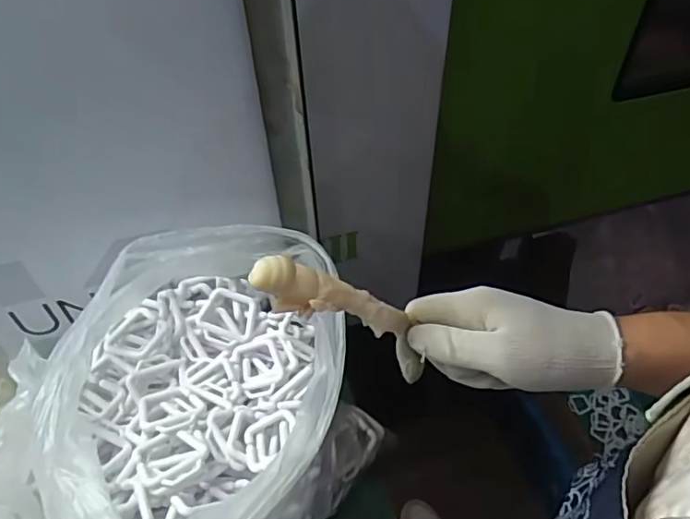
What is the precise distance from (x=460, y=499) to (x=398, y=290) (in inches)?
31.94

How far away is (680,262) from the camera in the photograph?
1481mm

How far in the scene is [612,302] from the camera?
1.44 metres

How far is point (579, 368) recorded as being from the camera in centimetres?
32.7

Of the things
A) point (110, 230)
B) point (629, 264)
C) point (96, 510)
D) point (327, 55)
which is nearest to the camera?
point (96, 510)

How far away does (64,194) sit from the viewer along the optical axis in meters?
0.70

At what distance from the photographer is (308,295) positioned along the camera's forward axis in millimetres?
322

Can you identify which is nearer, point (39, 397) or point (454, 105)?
point (39, 397)

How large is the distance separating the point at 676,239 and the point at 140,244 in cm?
145.0

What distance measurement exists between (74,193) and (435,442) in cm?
94.5

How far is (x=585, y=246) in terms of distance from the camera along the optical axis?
1376mm

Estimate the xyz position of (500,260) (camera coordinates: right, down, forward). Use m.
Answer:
(0.327, 0.003, 1.177)

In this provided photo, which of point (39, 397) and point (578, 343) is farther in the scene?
point (39, 397)

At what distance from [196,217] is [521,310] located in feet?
1.72

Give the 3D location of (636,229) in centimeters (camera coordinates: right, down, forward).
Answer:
(75.3, -7.7, 143.1)

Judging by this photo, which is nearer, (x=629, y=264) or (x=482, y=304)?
(x=482, y=304)

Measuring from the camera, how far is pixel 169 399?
0.51 m

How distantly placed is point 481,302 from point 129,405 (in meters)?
0.34

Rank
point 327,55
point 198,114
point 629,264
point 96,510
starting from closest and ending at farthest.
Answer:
1. point 96,510
2. point 327,55
3. point 198,114
4. point 629,264

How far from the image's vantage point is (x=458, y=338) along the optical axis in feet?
1.13

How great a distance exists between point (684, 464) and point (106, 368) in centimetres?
47.1

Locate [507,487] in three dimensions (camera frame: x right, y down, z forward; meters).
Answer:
(0.379, 0.529, 1.277)

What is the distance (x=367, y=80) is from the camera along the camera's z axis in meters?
0.52
